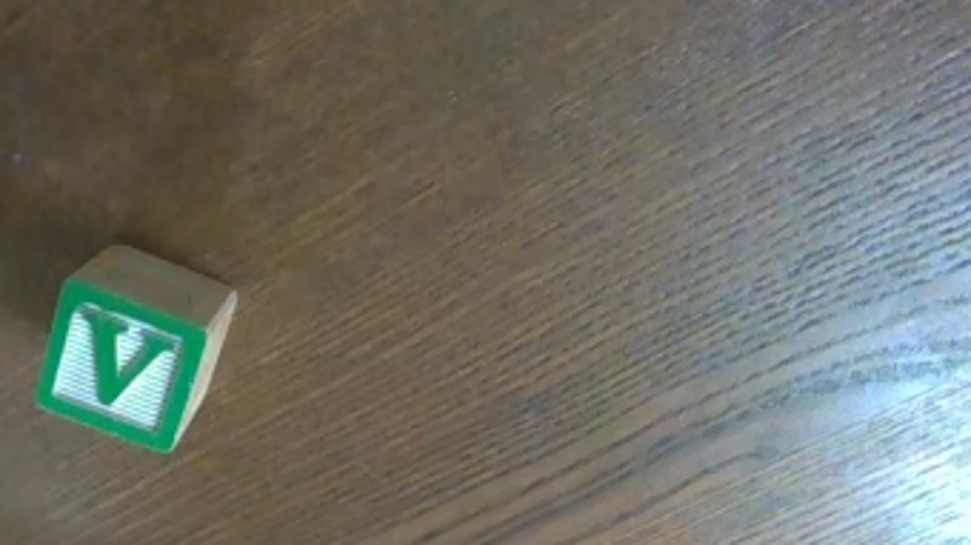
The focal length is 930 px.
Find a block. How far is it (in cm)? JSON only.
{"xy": [141, 312], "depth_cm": 18.0}
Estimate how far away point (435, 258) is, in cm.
20.5
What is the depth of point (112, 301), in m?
0.18
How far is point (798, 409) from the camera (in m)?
0.21
